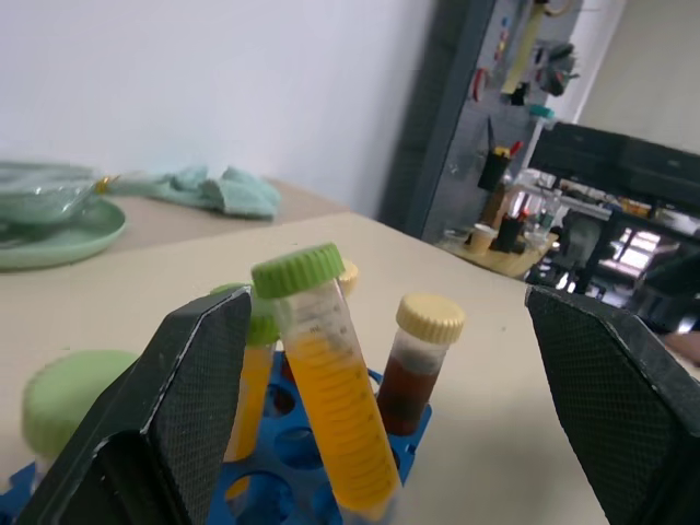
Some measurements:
How far is point (621,352) from where the picture was taken?
2.7 inches

Give me the direct distance from point (319,412) to point (621,352).
4.5 inches

What distance is there between point (342,208) and point (570,329)?
29.6 inches

Point (570,329): more than 6 inches from the lens or not? Return a boolean.
false

How far is point (35,384) to point (516,74)?
55.1 inches

What distance is point (319,412) from the camera at?
6.3 inches

